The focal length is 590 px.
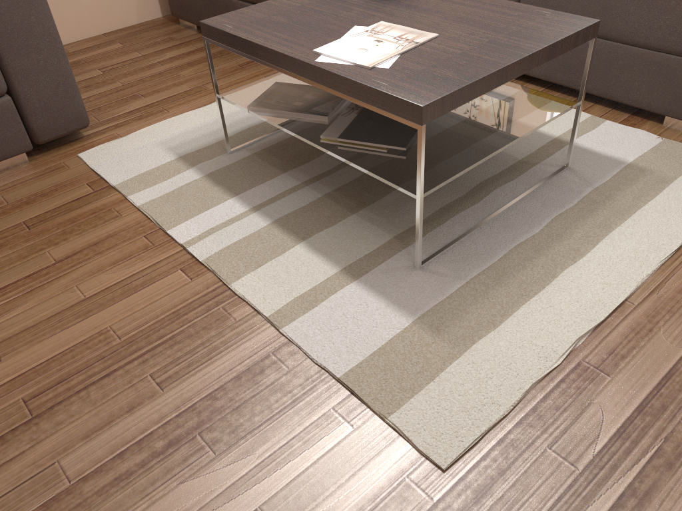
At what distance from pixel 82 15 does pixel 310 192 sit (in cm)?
256

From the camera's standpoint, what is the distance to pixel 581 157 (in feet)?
7.62

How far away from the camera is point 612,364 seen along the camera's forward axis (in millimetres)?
1533

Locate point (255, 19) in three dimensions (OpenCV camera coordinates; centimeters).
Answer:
(-31, -86, 216)

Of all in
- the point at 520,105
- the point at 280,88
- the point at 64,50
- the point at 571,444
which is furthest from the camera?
the point at 64,50

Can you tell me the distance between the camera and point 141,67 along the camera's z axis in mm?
3410

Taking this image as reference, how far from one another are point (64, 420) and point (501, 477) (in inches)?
42.5

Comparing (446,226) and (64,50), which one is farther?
(64,50)

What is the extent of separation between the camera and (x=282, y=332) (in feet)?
5.54

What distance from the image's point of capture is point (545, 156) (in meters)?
2.35

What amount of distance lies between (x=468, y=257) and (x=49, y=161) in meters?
1.87

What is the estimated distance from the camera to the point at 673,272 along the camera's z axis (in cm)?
179

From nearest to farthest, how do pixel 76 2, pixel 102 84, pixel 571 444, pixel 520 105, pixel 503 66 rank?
pixel 571 444 < pixel 503 66 < pixel 520 105 < pixel 102 84 < pixel 76 2

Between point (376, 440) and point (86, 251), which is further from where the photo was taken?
point (86, 251)

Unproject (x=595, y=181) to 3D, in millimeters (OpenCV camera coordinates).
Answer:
(942, -275, 2185)

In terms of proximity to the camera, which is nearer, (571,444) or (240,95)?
(571,444)

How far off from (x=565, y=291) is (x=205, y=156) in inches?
61.3

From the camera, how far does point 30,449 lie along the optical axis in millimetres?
1442

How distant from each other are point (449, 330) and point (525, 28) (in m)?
1.02

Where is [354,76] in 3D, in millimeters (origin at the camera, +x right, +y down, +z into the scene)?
(39, -511, 1688)

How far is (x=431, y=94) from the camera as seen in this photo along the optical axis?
156cm

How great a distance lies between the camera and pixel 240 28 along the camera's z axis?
2.09 meters

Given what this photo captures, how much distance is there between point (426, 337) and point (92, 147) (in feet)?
6.09
